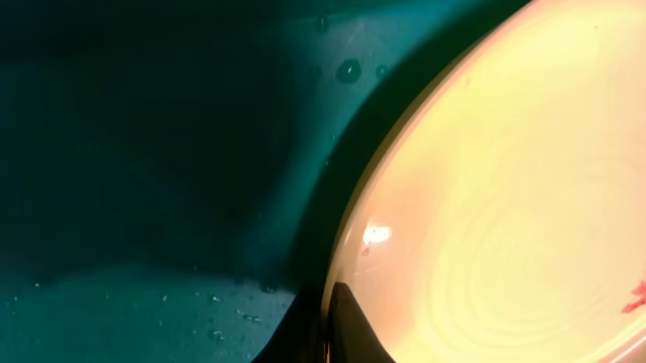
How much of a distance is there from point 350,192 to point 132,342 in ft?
0.255

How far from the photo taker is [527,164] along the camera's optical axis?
4.01 inches

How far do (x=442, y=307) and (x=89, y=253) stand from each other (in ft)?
0.358

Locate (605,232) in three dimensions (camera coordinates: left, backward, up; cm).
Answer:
(-10.6, -12.2, -1.9)

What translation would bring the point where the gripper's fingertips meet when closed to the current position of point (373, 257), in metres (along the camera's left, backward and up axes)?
(-0.016, -0.004, 0.011)

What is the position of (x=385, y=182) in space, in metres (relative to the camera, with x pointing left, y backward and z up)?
(-0.017, -0.092, 0.000)

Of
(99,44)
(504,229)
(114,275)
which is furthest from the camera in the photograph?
(504,229)

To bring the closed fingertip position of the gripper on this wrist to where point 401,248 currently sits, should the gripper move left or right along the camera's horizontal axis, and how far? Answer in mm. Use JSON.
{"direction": "right", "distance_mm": 24}

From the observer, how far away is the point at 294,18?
0.234 ft

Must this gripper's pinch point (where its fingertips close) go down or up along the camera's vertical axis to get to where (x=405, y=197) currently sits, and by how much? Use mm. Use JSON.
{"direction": "up", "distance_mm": 30}

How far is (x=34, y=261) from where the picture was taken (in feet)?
0.262

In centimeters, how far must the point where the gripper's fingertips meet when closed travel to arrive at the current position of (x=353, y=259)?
1.5

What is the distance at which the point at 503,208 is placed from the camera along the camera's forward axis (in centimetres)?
10.6

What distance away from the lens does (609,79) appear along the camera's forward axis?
0.320ft

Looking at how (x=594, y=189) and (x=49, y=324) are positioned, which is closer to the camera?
(x=49, y=324)

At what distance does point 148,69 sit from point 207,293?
62mm

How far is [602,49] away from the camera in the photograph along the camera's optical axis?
0.094m

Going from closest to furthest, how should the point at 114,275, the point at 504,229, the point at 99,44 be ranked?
the point at 99,44, the point at 114,275, the point at 504,229

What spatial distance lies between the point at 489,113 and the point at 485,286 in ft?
0.207

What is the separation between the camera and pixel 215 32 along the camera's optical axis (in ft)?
0.227

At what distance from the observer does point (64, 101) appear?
68mm

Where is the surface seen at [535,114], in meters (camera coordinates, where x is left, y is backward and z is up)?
(-0.062, -0.096, 0.020)

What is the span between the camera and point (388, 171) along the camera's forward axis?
91 mm

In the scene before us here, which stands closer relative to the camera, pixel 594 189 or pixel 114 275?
pixel 114 275

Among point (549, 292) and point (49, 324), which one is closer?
point (49, 324)

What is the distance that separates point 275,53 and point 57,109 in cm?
4.8

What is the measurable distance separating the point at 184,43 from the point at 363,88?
4.3cm
